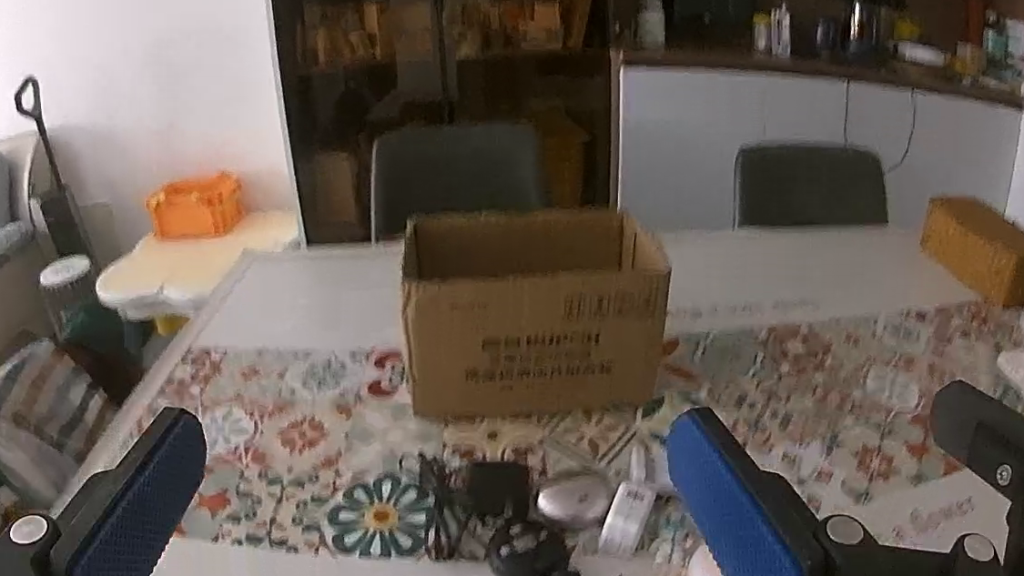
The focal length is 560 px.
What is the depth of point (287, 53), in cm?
134.7
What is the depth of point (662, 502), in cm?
39.7
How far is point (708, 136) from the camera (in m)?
1.22
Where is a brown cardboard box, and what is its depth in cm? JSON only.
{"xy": [525, 314], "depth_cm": 45.8}
